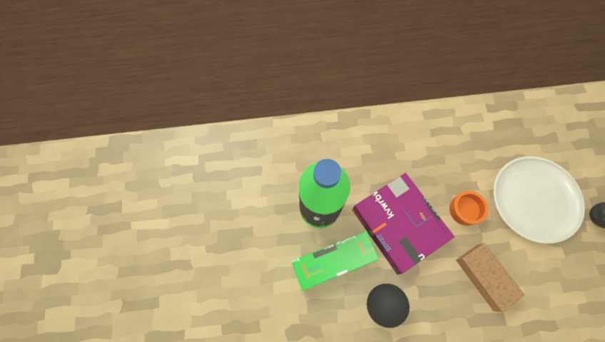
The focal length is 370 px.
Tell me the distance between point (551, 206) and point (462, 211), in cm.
13.8 cm

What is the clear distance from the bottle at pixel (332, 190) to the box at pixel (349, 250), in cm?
3.0 cm

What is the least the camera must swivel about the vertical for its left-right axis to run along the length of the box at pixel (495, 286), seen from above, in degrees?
58 degrees

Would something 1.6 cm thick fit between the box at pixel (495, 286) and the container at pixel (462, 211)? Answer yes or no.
yes

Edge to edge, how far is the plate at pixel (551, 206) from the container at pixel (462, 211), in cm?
1.8 cm

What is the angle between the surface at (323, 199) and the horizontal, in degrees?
62 degrees

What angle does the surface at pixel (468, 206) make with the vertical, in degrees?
90 degrees

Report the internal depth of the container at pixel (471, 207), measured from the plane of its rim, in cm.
1.7 cm

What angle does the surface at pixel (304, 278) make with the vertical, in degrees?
90 degrees

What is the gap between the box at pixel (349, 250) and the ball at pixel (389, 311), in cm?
3.1 cm

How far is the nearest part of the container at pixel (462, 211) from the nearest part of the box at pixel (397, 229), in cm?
2.8 cm

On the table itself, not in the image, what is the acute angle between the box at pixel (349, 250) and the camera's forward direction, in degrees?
69 degrees

